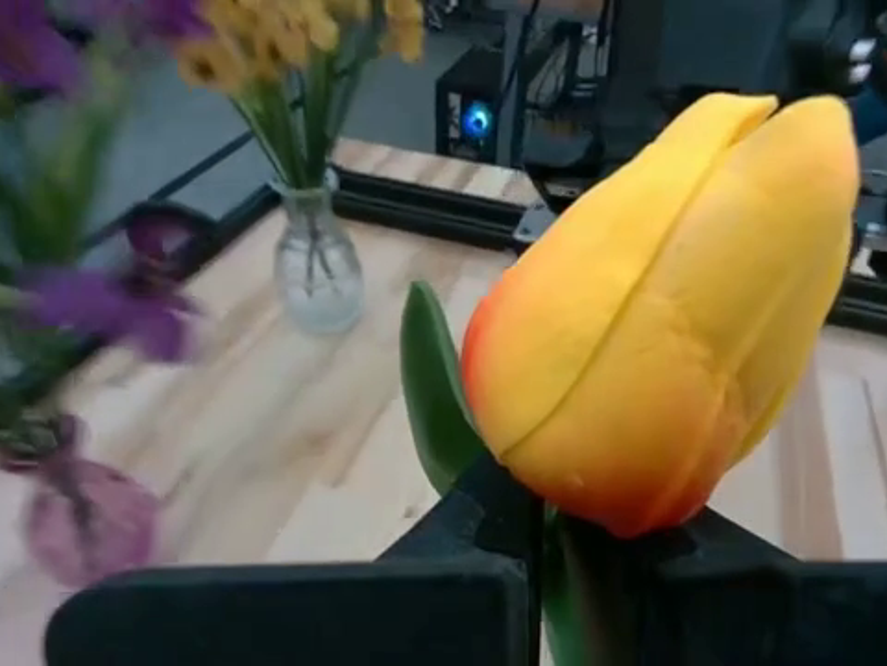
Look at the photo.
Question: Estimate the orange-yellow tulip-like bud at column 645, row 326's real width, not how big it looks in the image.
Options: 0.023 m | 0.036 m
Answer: 0.036 m

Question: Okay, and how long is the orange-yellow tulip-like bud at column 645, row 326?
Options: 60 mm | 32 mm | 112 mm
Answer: 60 mm

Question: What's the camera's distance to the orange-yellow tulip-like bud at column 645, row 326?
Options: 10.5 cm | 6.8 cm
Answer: 6.8 cm

